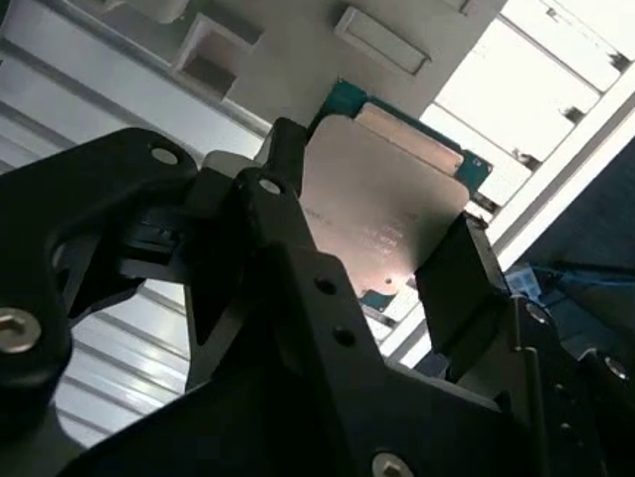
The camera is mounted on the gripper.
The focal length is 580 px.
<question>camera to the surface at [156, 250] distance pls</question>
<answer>roughly 10.3 cm</answer>
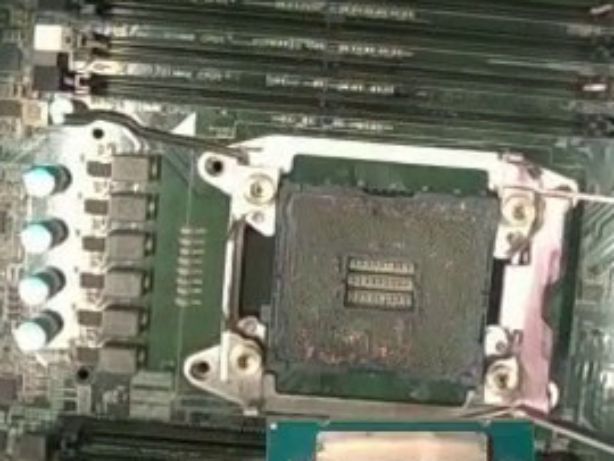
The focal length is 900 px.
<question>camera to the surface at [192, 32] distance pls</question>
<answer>roughly 24.3 cm</answer>
